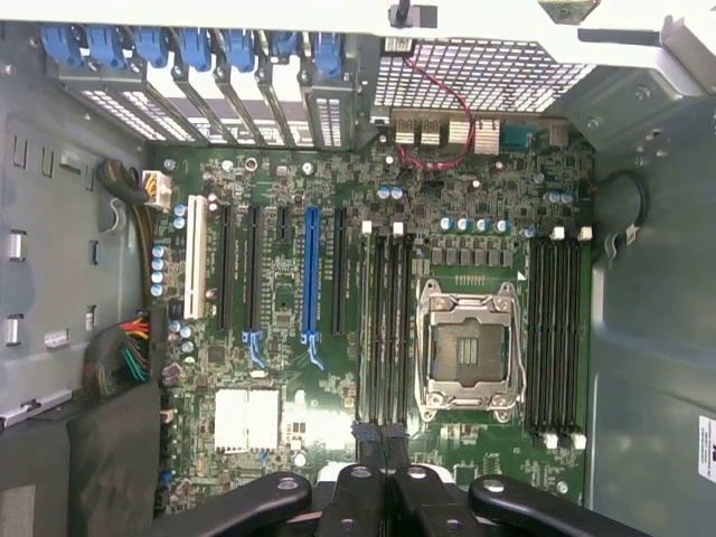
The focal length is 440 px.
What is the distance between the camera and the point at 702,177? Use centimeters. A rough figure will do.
23 cm
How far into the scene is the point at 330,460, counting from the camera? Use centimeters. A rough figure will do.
32 cm
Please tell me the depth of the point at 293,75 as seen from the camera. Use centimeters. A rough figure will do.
22 cm
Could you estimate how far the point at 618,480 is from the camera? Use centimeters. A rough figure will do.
29 cm
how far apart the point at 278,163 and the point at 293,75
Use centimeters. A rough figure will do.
11 cm
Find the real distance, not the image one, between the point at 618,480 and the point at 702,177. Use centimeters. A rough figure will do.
20 cm
